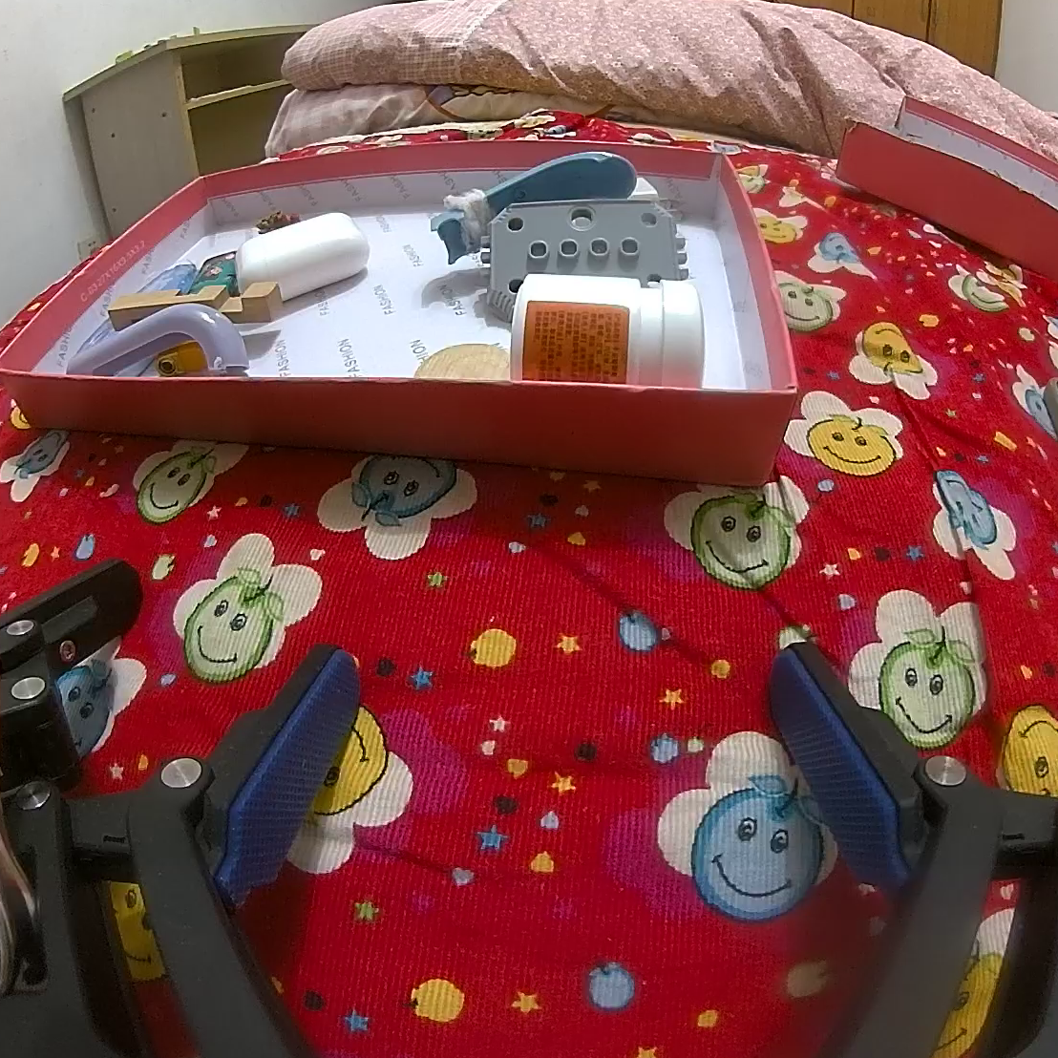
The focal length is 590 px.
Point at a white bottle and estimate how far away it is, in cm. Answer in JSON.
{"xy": [610, 333], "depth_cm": 12.5}
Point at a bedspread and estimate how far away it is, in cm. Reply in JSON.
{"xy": [567, 615], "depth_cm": 12.2}
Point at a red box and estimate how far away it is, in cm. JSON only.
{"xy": [395, 414], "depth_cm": 13.5}
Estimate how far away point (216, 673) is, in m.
0.110
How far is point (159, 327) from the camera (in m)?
0.154
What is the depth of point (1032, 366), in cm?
19.2
